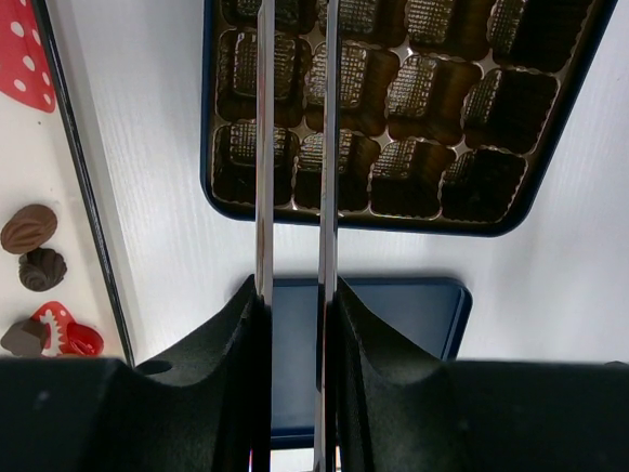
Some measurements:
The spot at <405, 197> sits 25.9 cm from the camera.
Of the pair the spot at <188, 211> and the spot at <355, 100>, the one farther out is the spot at <188, 211>.
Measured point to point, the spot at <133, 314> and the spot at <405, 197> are 21.3 cm apart.
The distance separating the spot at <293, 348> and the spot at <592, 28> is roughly 28.1 cm.
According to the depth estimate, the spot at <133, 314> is 31.2 cm from the camera.
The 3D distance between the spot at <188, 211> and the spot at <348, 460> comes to 22.1 cm.
